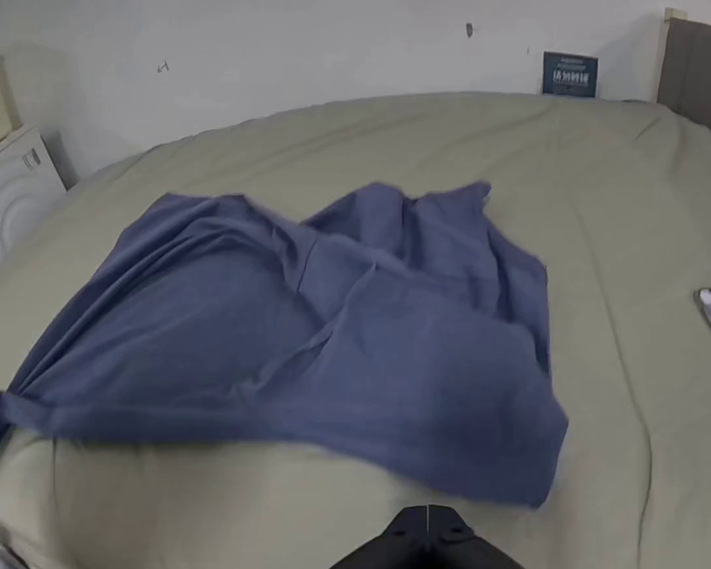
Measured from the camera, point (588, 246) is 13.0 in away.
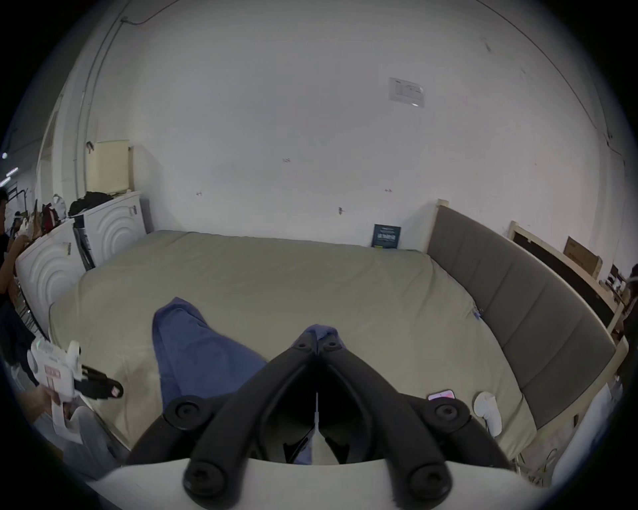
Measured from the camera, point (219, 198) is 44.6 in away.
